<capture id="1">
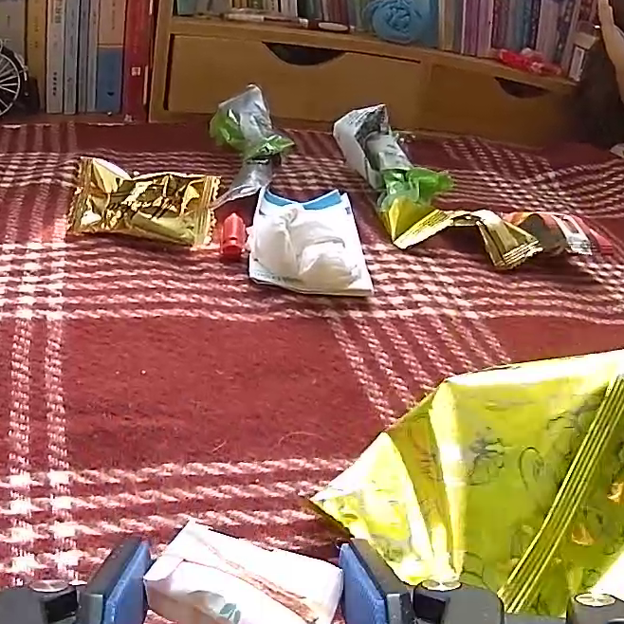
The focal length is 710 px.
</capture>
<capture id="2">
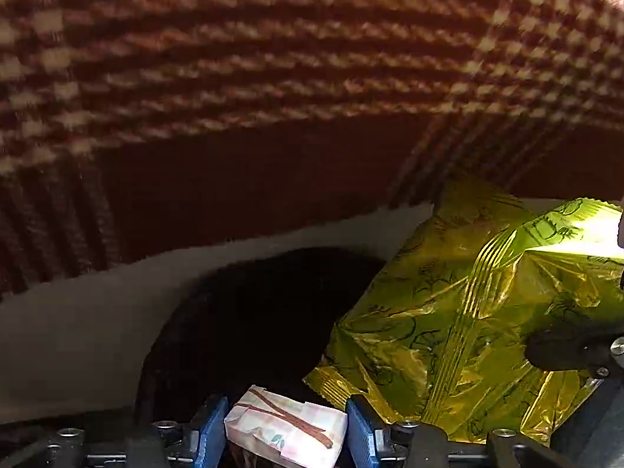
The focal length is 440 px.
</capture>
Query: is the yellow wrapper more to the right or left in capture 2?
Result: right
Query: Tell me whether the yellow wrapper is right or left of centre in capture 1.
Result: left
